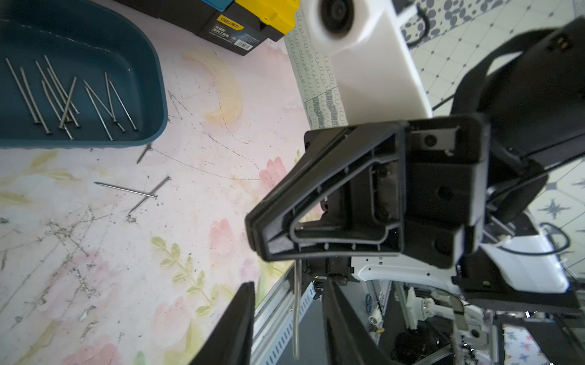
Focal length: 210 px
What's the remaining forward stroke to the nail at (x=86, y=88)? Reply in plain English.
9.2 inches or so.
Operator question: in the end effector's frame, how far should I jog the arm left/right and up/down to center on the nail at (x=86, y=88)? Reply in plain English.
It's 10.7 inches to the left and 2.6 inches up.
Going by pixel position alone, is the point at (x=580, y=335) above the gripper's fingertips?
No.
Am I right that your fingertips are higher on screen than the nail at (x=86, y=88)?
No.
